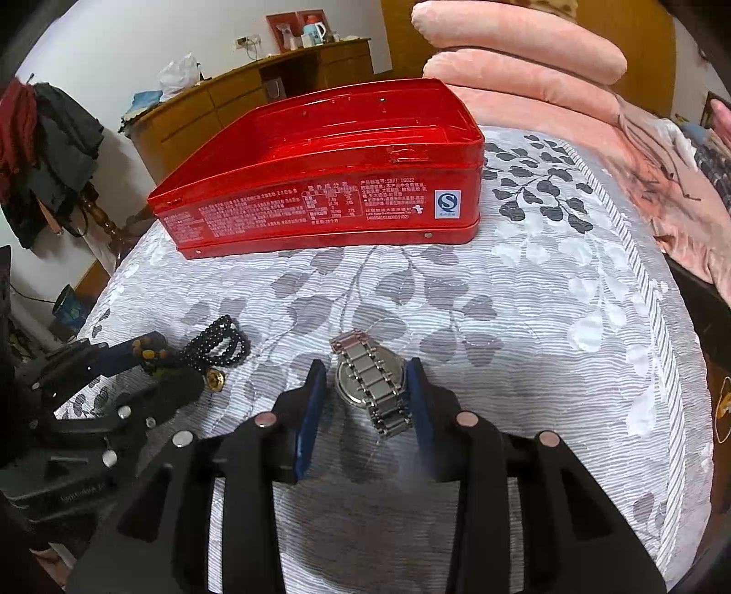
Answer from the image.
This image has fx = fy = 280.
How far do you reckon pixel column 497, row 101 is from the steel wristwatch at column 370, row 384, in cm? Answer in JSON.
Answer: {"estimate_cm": 77.4}
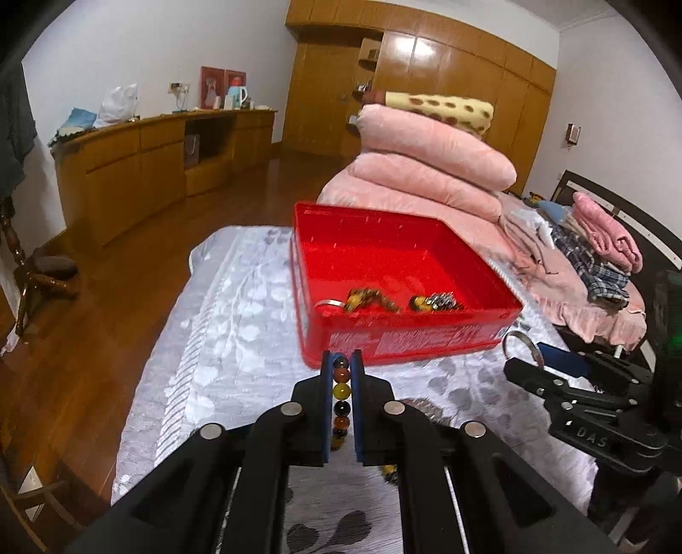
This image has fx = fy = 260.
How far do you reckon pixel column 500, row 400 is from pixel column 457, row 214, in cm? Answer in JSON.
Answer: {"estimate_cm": 80.7}
